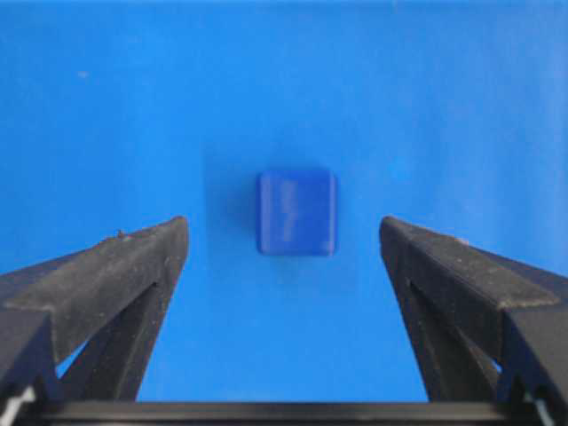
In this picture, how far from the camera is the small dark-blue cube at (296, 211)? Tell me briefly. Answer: Somewhere near 26.2 cm.
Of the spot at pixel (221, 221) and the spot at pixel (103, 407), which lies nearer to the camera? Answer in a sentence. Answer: The spot at pixel (103, 407) is nearer.
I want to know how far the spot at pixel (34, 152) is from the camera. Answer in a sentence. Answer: The camera is 30.0 cm from the spot at pixel (34, 152).
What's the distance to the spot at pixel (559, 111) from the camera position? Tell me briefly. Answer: Approximately 29.5 cm.
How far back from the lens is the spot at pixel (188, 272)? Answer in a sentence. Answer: That's 30.6 cm.
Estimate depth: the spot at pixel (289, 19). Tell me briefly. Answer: Looks like 29.1 cm.
